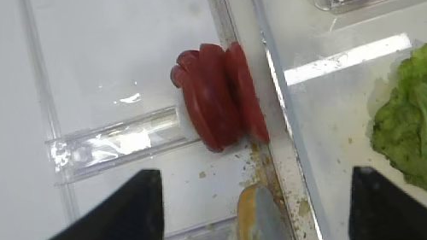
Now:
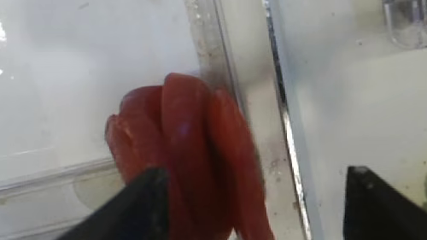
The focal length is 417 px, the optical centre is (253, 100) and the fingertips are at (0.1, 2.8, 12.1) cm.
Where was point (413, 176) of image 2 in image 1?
[359, 103]
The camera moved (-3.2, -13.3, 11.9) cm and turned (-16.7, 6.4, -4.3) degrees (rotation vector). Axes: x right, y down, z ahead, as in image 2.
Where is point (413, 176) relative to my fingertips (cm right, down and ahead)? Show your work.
In image 1: (359, 103)
Lens distortion: small
With the camera's turn undone = (359, 103) rotated by (16.7, -6.4, 4.3) degrees = (318, -14)
Disparity in y = -14 - 176 = -190 px
Pixels from centre = -14 - 100 = -114 px
Depth = (focal length * move down - pixels from centre * move ahead) / disparity = (417 * (-13.3) - (-114) * 11.9) / (-190) = (-5546.1 - (-1356.6)) / (-190) = -4189.5 / (-190) = 22.1 cm
Right of the camera = (x - centre x) * depth / focal length = (413 - 253) * 22.1 / 417 = 8.5 cm
Down from the camera = (y - centre y) * depth / focal length = (176 - 100) * 22.1 / 417 = 4.0 cm
Offset = (right, down, depth) - fingertips = (8.5, 4.0, 22.1) - (0.1, 2.8, 12.1) = (8.4, 1.2, 10.0) cm
Between the fingers? no
